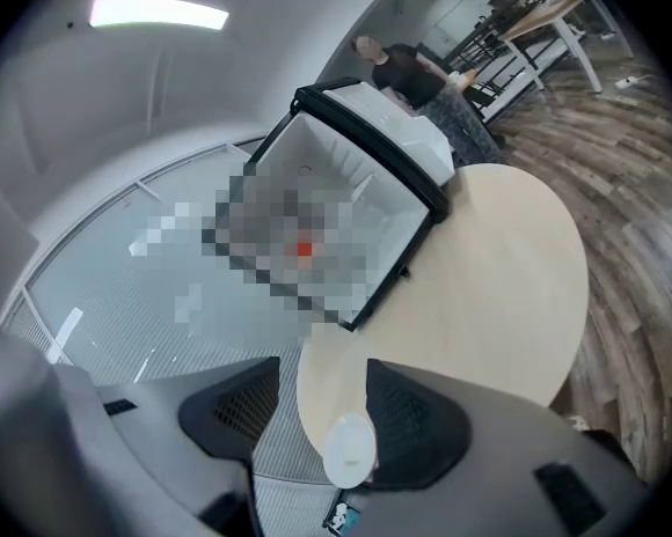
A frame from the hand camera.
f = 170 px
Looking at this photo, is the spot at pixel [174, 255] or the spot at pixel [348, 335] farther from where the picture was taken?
The spot at pixel [174, 255].
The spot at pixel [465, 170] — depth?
46.2 centimeters.
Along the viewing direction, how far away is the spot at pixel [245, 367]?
6.7 centimeters.
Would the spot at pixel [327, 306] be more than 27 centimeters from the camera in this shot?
Yes.
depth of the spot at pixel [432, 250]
42.4 centimeters.
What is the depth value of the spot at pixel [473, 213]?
35.7 centimeters.
